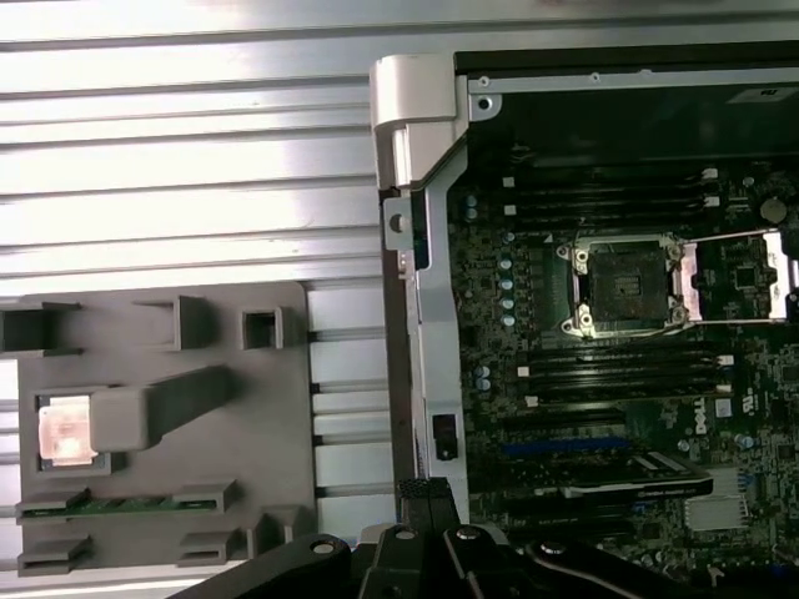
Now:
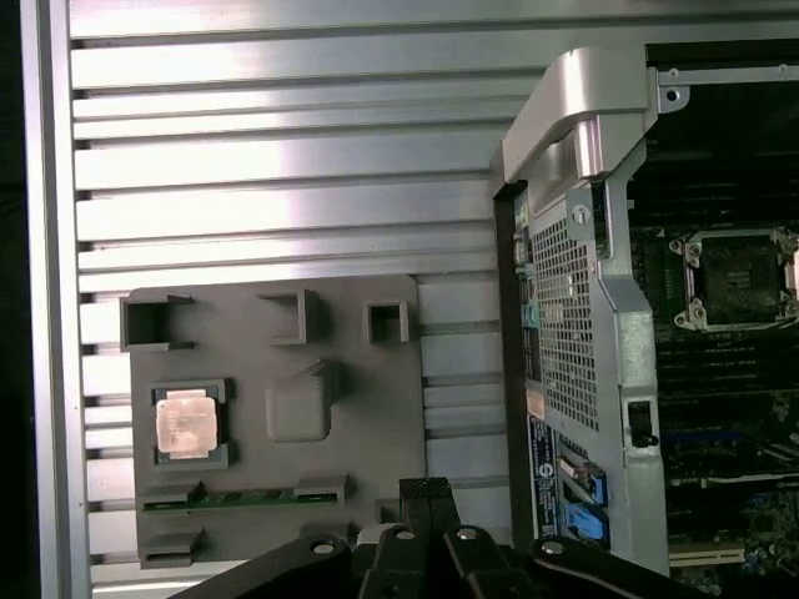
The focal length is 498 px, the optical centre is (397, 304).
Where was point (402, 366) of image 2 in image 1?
[289, 372]
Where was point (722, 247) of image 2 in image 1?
[610, 253]
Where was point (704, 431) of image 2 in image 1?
[591, 438]
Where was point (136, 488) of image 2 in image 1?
[22, 495]
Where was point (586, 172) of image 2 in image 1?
[400, 181]
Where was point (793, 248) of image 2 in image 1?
[680, 254]
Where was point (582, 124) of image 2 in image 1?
[398, 132]
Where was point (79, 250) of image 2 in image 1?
out of view
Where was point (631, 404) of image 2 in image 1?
[435, 417]
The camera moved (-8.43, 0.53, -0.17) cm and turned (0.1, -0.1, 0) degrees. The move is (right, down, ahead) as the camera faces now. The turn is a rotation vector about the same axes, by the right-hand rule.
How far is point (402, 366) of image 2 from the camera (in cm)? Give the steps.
Same point in image 1: (289, 372)
Lens distortion: small
Without the rotation = (289, 372) rotated by (-0.1, 0.1, 0) degrees = (290, 373)
Parallax in x = 290 - 402 = -112 px
Pixels from centre = 290 - 397 = -107 px
Depth = (focal length * move right - pixels from centre * move ahead) / parallax = (498 * (-8.43) - (-107) * (-0.17)) / (-112) = (-4198.14 - 18.19) / (-112) = -4216.33 / (-112) = 37.6 cm
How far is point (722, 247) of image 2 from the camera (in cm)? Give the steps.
Same point in image 1: (610, 253)
Lens distortion: small
Without the rotation = (610, 253) rotated by (-0.1, 0.1, 0) degrees = (611, 254)
Parallax in x = 611 - 722 = -111 px
Pixels from centre = 611 - 397 = 214 px
Depth = (focal length * move right - pixels from centre * move ahead) / parallax = (498 * (-8.43) - 214 * (-0.17)) / (-111) = (-4198.14 - (-36.38)) / (-111) = -4161.76 / (-111) = 37.5 cm
